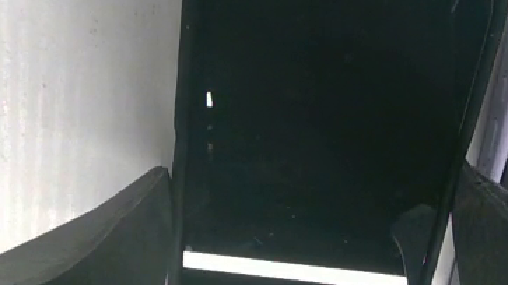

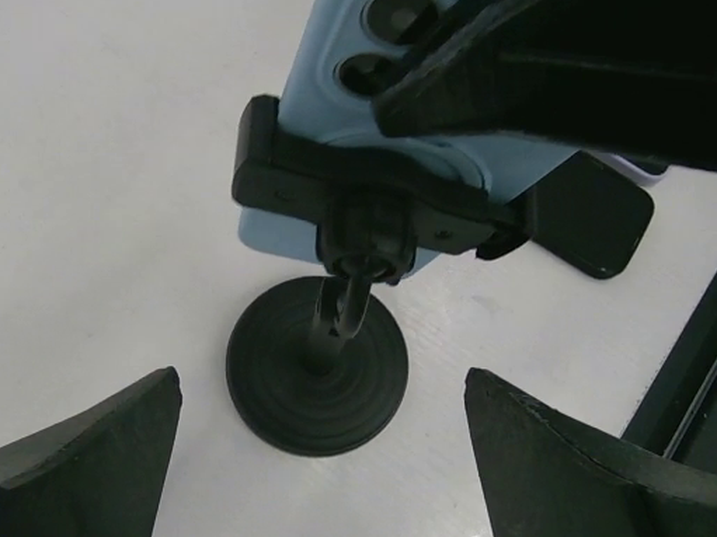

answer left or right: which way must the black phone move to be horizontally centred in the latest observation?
left
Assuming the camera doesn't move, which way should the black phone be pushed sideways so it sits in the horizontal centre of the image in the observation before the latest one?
left
